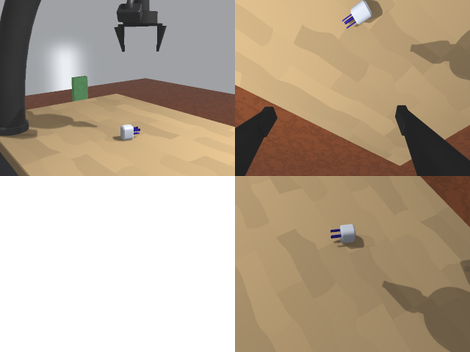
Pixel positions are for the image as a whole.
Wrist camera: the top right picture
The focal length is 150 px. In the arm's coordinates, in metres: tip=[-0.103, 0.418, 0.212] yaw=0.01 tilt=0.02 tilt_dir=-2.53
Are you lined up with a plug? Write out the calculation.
Plug: pixel (359, 13)
Where the gripper would land: (347, 34)
Error right in the picture ~ 0.019 m
Error up in the picture ~ 0.038 m
Picture right, in the arm's axes = (cos(yaw), sin(yaw)) = (cos(0.01), sin(0.01)) = (1.000, 0.010)
Picture up, in the arm's axes = (-sin(yaw), cos(yaw)) = (-0.010, 1.000)
Move = error right * picture right + error up * picture up = 0.019 * (1.000, 0.010) + 0.038 * (-0.010, 1.000) = (0.019, 0.038) m
Target = tip + move = (-0.103, 0.418) + (0.019, 0.038) = (-0.084, 0.456) m
Distance to move = sqrt(0.019**2 + 0.038**2) = 0.042 m
Lined up (within 0.02 m)? 0.042 >= 0.02, so no
